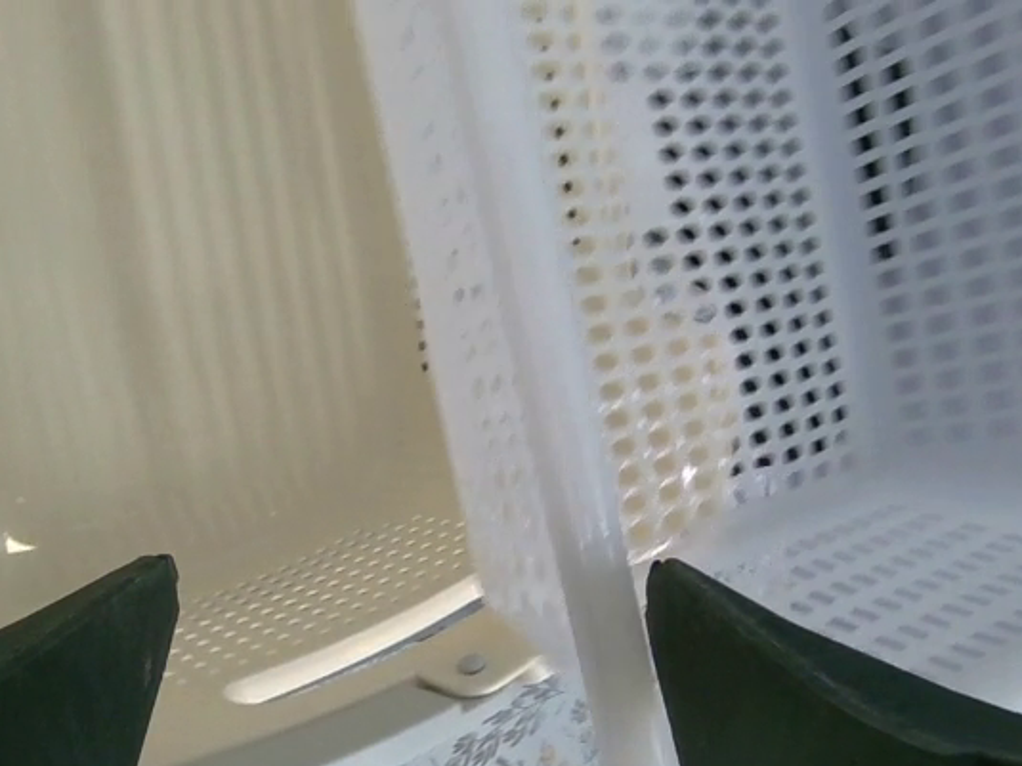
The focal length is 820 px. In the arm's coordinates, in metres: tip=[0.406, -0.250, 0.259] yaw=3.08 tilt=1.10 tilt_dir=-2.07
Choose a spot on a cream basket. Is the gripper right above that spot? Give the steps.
Cream basket: at (88, 287)
Going straight down, the gripper lands at: (35, 541)
Offset right in the image ≈ 0.015 m
Offset up in the image ≈ 0.108 m
Image right, in the arm's axes = (cos(yaw), sin(yaw)) = (cos(3.08), sin(3.08)) = (-0.998, 0.062)
Image up, in the arm's axes = (-sin(yaw), cos(yaw)) = (-0.062, -0.998)
Move = offset right × image right + offset up × image up = 0.015 × (-0.998, 0.062) + 0.108 × (-0.062, -0.998) = (-0.022, -0.107) m
Goal = tip + move = (0.406, -0.250) + (-0.022, -0.107) = (0.384, -0.357) m
Distance to move = √((-0.022)² + (-0.107)²) = 0.109 m
Lined up (within 0.02 m)? 0.109 ≥ 0.02, so no
